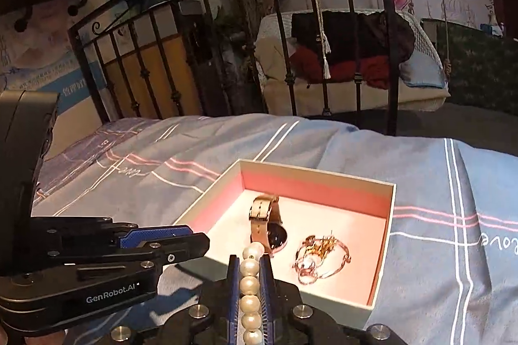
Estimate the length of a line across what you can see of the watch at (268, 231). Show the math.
Physical size ≈ 6.0 cm
Edge pixels: (265, 195), (270, 254)
Size in pixels = √((270 - 265)² + (254 - 195)²) = 59 px
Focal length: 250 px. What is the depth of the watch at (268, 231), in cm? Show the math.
Depth = focal length × physical size / size in pixels = 250 × 6.0 / 59 = 25.4 cm
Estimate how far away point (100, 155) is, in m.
0.57
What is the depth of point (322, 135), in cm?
41.7
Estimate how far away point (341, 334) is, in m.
0.07
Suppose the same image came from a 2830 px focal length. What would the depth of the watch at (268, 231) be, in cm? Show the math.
Depth = focal length × physical size / size in pixels = 2830 × 6.0 / 59 = 287.8 cm
